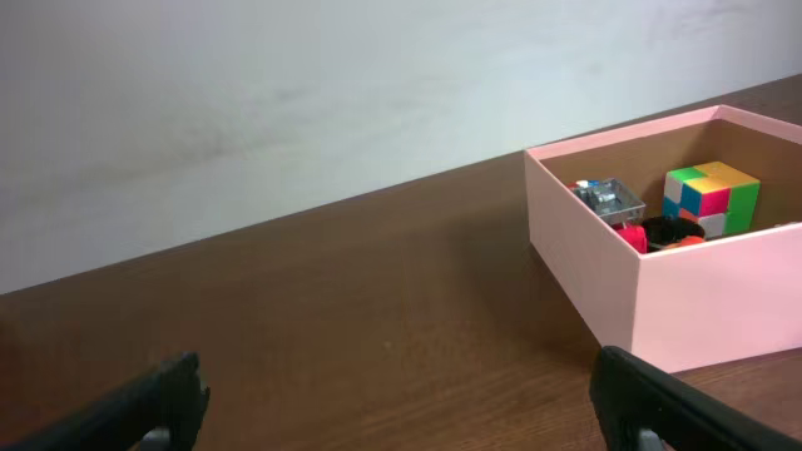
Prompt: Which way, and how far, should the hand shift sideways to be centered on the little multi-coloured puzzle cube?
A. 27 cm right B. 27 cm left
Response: A

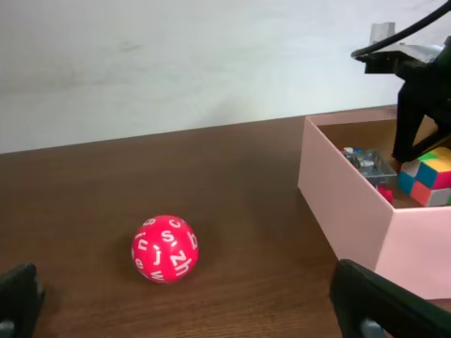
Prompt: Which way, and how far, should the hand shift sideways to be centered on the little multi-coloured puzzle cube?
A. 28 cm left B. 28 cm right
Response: B

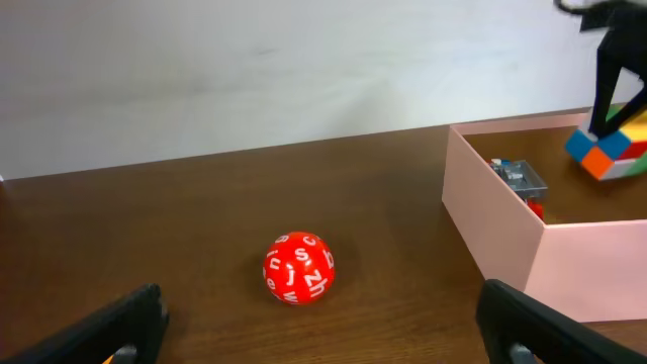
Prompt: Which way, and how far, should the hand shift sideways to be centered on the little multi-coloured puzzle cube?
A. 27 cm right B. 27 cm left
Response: A

